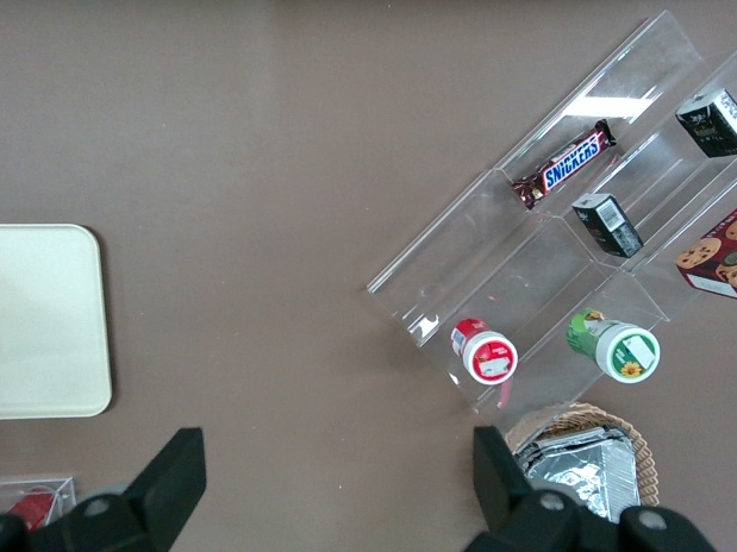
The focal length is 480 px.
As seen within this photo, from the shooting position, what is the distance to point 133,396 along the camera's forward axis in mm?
629

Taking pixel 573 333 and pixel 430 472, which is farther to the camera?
pixel 430 472

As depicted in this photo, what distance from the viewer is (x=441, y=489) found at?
668 mm

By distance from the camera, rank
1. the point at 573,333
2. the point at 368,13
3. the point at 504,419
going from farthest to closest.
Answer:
the point at 504,419 > the point at 368,13 > the point at 573,333

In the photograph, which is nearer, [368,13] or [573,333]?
[573,333]

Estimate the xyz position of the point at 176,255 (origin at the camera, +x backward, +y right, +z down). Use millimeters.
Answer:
(-601, -243, -27)

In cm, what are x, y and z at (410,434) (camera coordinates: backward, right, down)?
(-65.1, 5.7, 21.8)

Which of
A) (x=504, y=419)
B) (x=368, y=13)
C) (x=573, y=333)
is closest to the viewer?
(x=573, y=333)

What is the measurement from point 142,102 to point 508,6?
18.14 inches

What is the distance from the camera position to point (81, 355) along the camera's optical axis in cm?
61.3

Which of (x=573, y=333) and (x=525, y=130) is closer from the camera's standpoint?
(x=573, y=333)

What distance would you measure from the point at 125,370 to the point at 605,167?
0.668m

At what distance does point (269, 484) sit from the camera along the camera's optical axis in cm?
65.4

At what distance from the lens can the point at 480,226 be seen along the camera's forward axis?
611mm

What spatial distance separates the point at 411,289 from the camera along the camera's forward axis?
61.9cm

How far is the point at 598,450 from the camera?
58.9cm

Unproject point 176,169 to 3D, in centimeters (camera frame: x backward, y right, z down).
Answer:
(-58.5, -23.7, -13.2)

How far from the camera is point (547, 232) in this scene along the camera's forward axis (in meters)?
0.615

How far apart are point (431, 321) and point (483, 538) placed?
538mm

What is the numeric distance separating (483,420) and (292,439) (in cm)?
27.0

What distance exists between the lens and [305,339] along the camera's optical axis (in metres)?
0.624

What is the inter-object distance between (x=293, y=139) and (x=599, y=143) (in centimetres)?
36.9

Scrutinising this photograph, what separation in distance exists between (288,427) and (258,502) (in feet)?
0.379
